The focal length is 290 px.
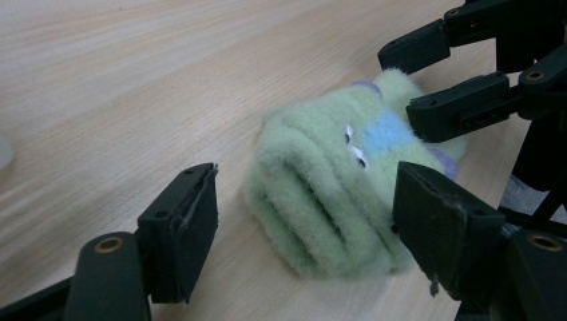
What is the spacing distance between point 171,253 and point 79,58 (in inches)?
4.63

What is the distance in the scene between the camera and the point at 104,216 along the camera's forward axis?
10.9 cm

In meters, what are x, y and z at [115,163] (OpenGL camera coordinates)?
(-0.069, -0.002, -0.119)

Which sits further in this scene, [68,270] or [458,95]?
[458,95]

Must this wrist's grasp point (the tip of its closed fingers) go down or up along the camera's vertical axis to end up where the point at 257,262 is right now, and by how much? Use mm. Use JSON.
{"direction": "down", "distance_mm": 37}

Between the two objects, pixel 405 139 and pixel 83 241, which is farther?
pixel 405 139

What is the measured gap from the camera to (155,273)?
67mm

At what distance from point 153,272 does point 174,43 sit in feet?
0.424

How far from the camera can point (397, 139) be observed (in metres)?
0.123

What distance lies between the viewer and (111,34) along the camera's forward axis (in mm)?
144

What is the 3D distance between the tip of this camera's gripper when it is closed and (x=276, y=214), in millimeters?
24

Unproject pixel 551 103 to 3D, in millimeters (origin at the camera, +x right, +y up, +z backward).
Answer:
(107, 22, -114)

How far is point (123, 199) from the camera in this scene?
0.374 feet

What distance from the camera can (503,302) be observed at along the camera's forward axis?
2.40 inches

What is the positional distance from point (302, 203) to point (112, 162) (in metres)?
0.080

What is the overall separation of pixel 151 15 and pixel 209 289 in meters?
0.145

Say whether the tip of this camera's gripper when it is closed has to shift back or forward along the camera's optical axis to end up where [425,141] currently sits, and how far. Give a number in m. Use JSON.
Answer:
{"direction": "forward", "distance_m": 0.028}

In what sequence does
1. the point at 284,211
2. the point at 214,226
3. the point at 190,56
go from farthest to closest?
the point at 190,56, the point at 284,211, the point at 214,226

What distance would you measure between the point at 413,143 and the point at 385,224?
4.0 centimetres

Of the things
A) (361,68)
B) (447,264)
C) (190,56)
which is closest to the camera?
(447,264)

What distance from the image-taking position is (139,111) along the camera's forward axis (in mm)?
132

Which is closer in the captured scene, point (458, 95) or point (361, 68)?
point (458, 95)

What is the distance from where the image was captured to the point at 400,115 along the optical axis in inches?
5.62

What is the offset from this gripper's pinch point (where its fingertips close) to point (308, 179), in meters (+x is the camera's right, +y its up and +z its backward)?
(-0.001, -0.001, 0.002)

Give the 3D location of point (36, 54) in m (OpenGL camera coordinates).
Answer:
(-0.108, 0.046, -0.126)

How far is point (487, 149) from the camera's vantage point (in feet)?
0.710

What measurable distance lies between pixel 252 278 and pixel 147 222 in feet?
0.220
